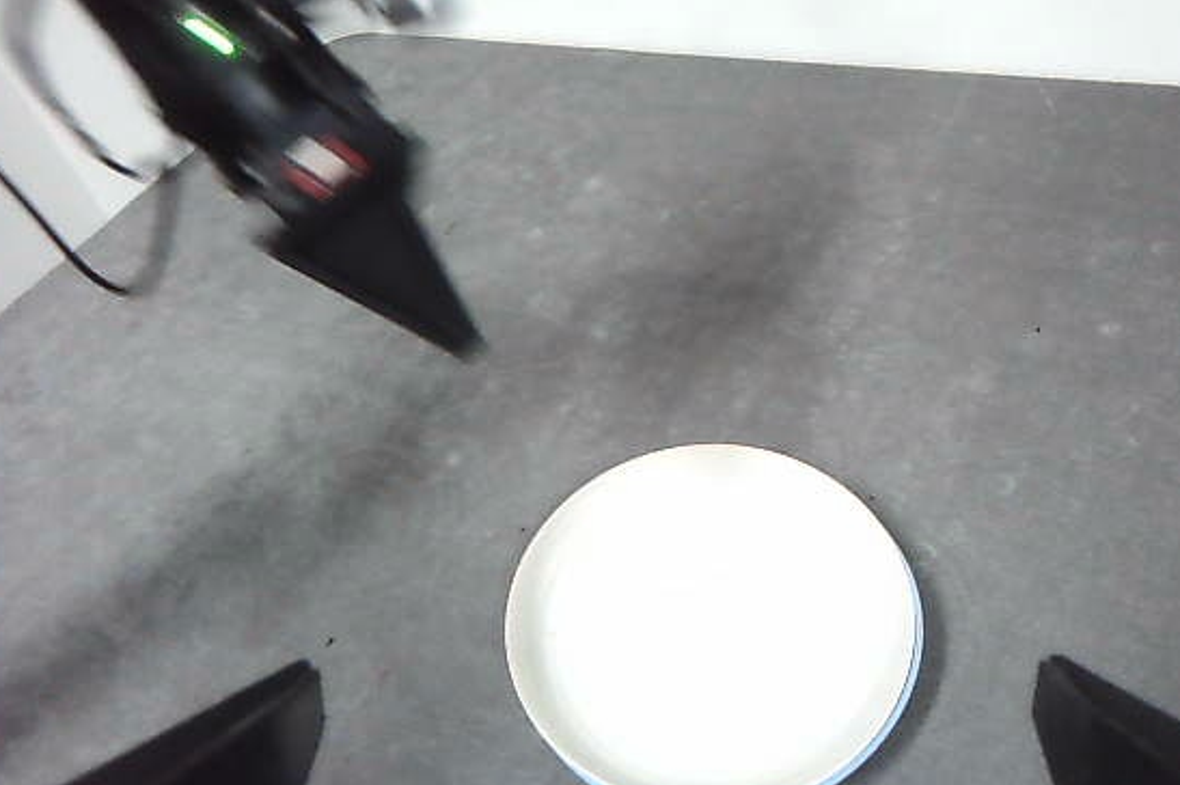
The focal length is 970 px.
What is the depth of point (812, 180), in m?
0.74
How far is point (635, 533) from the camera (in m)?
0.54
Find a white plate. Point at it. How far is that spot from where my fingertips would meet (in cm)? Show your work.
Where the fingertips would meet: at (685, 689), depth ≈ 12.3 cm
White plate: at (715, 622), depth ≈ 50.7 cm
Forward = object depth - fingertip depth = 50.7 - 12.3 = 38.4 cm
Right of the fingertips ≈ 1.8 cm
Down from the fingertips ≈ 5.7 cm
Total distance = √(forward² + right² + down²) = √(38.4² + 1.8² + 5.7²) = 38.9 cm
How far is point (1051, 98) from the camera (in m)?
0.76
